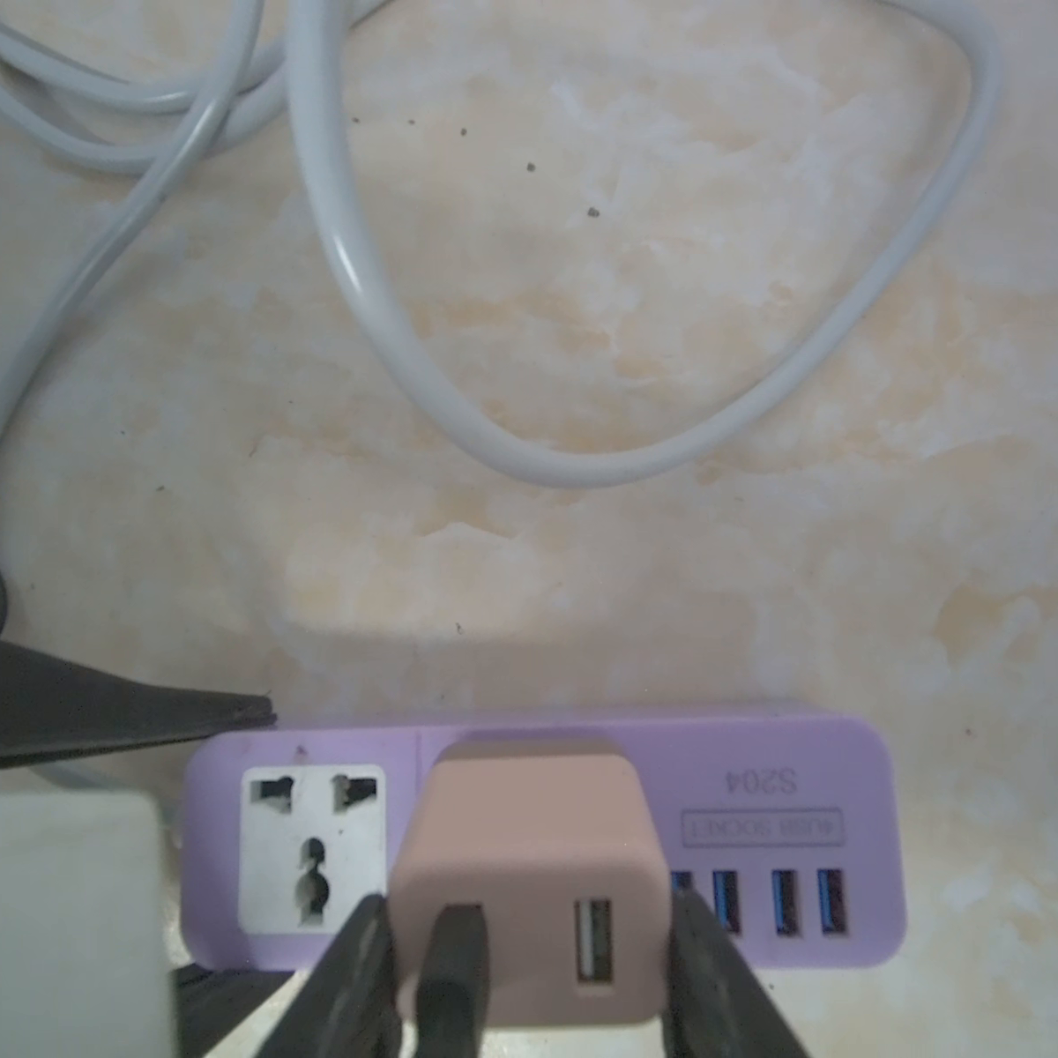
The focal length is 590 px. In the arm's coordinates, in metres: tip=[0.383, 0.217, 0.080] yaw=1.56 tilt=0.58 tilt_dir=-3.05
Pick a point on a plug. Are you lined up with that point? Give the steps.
Plug: at (529, 839)
Going straight down, the gripper lands at: (533, 892)
Offset right in the image ≈ 0.001 m
Offset up in the image ≈ 0.011 m
Image right, in the arm's axes = (cos(yaw), sin(yaw)) = (cos(1.56), sin(1.56)) = (0.011, 1.000)
Image up, in the arm's axes = (-sin(yaw), cos(yaw)) = (-1.000, 0.011)
Move = offset right × image right + offset up × image up = 0.001 × (0.011, 1.000) + 0.011 × (-1.000, 0.011) = (-0.011, 0.001) m
Goal = tip + move = (0.383, 0.217) + (-0.011, 0.001) = (0.372, 0.218) m
Length of the move = √((-0.011)² + 0.001²) = 0.011 m
Lined up (within 0.02 m)? 0.011 < 0.02, so yes
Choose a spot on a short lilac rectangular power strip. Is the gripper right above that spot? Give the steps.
Short lilac rectangular power strip: at (770, 791)
Going straight down, the gripper lands at: (533, 892)
Offset right in the image ≈ 0.047 m
Offset up in the image ≈ 0.009 m
Image right, in the arm's axes = (cos(yaw), sin(yaw)) = (cos(1.56), sin(1.56)) = (0.011, 1.000)
Image up, in the arm's axes = (-sin(yaw), cos(yaw)) = (-1.000, 0.011)
Move = offset right × image right + offset up × image up = 0.047 × (0.011, 1.000) + 0.009 × (-1.000, 0.011) = (-0.008, 0.047) m
Goal = tip + move = (0.383, 0.217) + (-0.008, 0.047) = (0.375, 0.264) m
Length of the move = √((-0.008)² + 0.047²) = 0.048 m
Lined up (within 0.02 m)? 0.048 ≥ 0.02, so no
